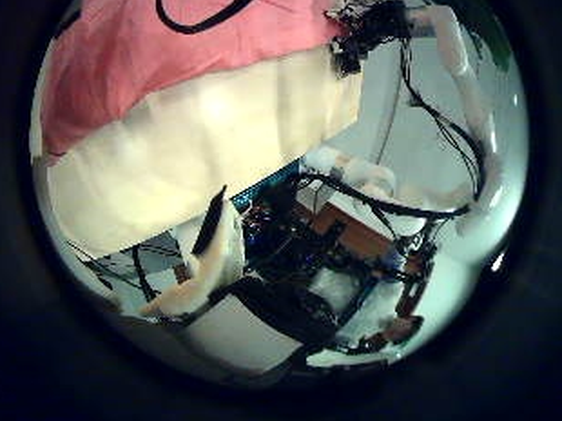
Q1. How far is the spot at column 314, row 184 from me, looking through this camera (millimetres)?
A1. 1265 millimetres

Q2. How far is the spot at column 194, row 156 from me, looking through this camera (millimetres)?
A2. 192 millimetres

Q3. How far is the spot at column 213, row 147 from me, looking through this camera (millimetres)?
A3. 201 millimetres

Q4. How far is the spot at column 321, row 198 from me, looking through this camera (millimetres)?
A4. 1434 millimetres

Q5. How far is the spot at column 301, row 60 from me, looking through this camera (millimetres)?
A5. 166 millimetres

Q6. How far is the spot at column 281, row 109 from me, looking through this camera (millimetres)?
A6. 233 millimetres

